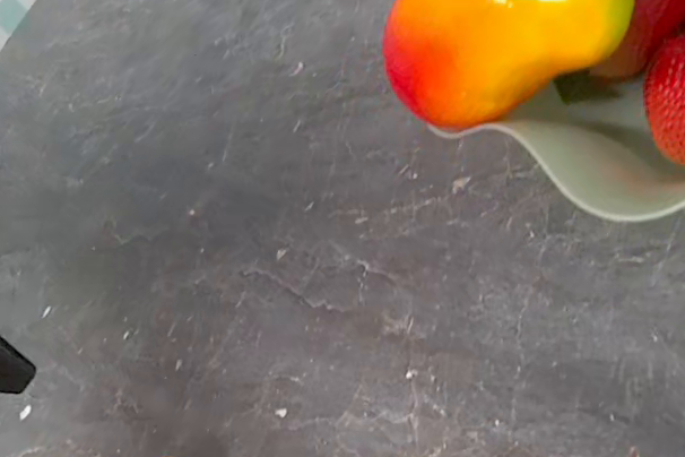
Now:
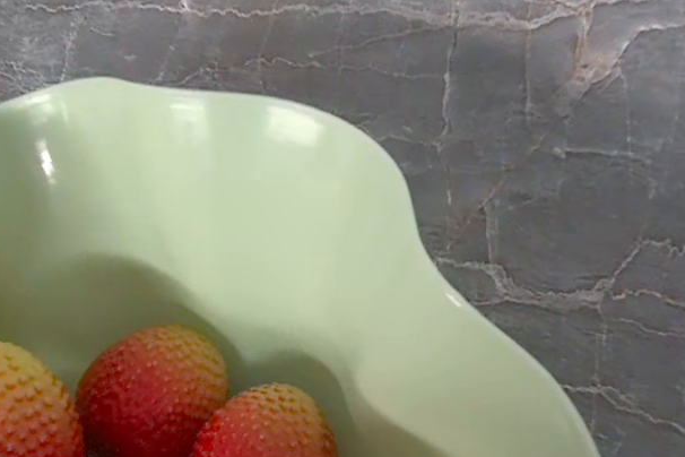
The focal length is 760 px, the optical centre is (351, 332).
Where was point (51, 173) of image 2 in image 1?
out of view
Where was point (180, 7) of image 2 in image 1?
out of view
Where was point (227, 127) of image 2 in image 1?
out of view
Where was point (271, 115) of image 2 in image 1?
out of view
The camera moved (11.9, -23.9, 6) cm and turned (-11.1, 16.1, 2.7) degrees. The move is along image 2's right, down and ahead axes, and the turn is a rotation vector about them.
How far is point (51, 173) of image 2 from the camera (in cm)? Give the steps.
Same point in image 1: out of view, so can't triangulate
Estimated depth: about 19.6 cm
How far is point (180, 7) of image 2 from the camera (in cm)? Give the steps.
Same point in image 1: out of view, so can't triangulate
Estimated depth: about 26.3 cm
